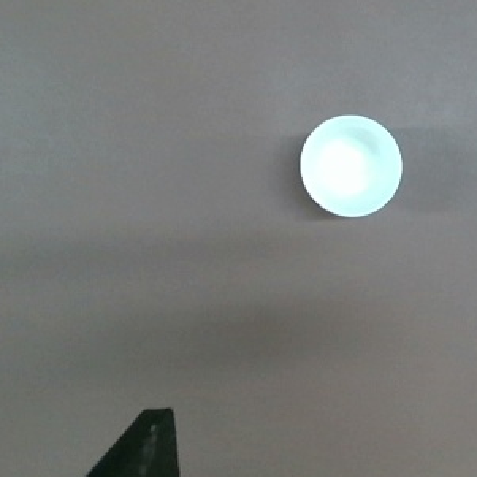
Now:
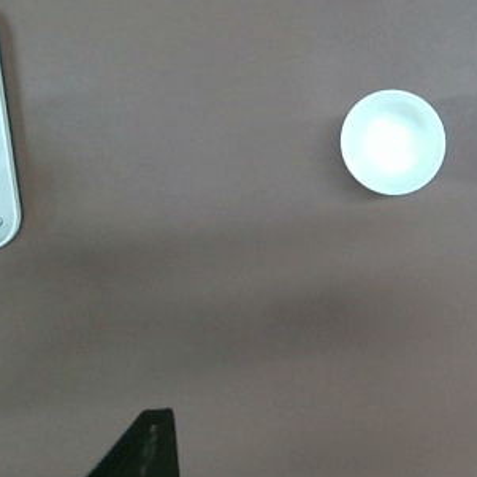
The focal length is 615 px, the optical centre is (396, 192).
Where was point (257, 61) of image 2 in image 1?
[220, 72]
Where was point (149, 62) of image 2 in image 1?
[108, 61]
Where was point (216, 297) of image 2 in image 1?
[152, 304]
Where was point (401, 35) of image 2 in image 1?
[364, 64]
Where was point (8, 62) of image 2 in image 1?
out of view
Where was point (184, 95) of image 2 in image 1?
[141, 98]
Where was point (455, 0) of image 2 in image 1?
[419, 37]
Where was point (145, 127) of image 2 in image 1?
[95, 126]
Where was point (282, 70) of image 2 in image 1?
[244, 84]
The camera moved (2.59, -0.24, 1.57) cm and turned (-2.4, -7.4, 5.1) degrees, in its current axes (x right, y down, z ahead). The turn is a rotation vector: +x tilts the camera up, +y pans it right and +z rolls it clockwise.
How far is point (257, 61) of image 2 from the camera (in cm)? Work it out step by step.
Match in image 1: (220, 72)
Lens distortion: small
Without the rotation = (220, 72) rotated by (2.4, 7.4, -5.1) degrees = (291, 61)
Parallax in x = 291 - 257 = 34 px
Pixels from centre = 291 - 396 = -105 px
Depth = (focal length * move right - pixels from centre * move ahead) / parallax = (615 * 2.59 - (-105) * 1.57) / 34 = (1592.85 - (-164.85)) / 34 = 1757.7 / 34 = 51.7 cm
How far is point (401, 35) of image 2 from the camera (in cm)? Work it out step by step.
Match in image 1: (364, 64)
Lens distortion: small
Without the rotation = (364, 64) rotated by (2.4, 7.4, -5.1) degrees = (431, 37)
Parallax in x = 431 - 401 = 30 px
Pixels from centre = 431 - 396 = 35 px
Depth = (focal length * move right - pixels from centre * move ahead) / parallax = (615 * 2.59 - 35 * 1.57) / 30 = (1592.85 - 54.95) / 30 = 1537.9 / 30 = 51.3 cm
